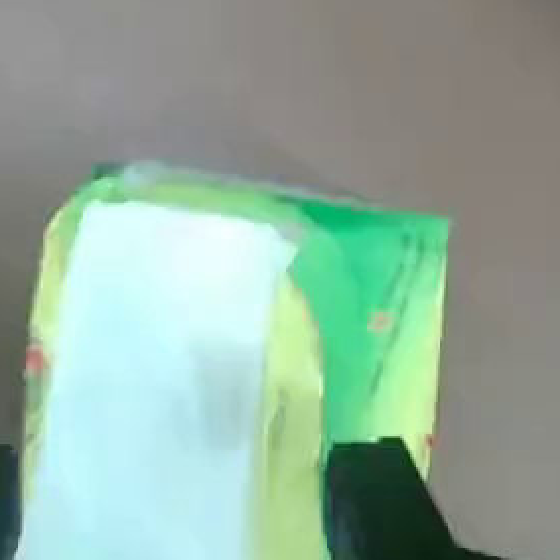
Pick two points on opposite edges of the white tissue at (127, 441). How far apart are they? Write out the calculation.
True size: about 5.5 cm
Edges: (44, 427), (250, 464)
Size in pixels = sqrt((250 - 44)^2 + (464 - 427)^2) = 209 px
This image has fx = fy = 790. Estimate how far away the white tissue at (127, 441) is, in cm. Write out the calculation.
Depth = focal length * true size / size in pixels = 790 * 5.5 / 209 = 20.8 cm
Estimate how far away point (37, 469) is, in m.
0.208
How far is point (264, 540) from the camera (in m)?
0.205
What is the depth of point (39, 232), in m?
0.247
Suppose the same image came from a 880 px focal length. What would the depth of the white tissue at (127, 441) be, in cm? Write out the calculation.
Depth = focal length * true size / size in pixels = 880 * 5.5 / 209 = 23.2 cm
